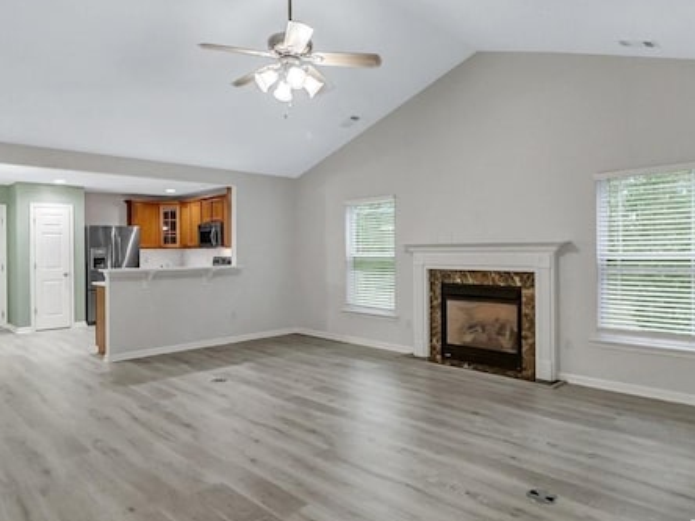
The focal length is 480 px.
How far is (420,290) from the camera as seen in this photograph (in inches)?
234

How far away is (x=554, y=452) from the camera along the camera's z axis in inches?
125

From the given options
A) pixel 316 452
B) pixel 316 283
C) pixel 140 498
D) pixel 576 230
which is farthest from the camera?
pixel 316 283

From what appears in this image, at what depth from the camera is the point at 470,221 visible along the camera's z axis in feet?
18.2

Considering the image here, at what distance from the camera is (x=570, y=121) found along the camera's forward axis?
15.5 ft

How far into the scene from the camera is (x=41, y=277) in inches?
320

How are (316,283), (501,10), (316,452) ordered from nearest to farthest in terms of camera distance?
(316,452) < (501,10) < (316,283)

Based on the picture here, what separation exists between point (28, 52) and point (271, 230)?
4160 millimetres

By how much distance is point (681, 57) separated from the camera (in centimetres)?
398

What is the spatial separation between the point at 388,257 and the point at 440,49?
8.79ft

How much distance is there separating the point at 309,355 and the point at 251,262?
197cm

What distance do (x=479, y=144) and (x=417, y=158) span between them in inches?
34.6

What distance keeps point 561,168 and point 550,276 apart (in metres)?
1.10

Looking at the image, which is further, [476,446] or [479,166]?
[479,166]

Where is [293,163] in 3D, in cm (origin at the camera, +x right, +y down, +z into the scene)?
(-82, -148, 726)

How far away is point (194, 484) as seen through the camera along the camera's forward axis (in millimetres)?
2835

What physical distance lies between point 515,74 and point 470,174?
115cm

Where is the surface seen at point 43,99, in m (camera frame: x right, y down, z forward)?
(-2.88, -1.53, 4.53)

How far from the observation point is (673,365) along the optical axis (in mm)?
4168

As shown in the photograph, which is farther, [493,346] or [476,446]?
[493,346]

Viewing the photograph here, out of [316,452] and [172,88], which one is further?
[172,88]

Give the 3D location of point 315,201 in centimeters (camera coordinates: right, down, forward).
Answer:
(-50, -93, 749)

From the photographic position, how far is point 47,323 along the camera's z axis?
8.19 metres
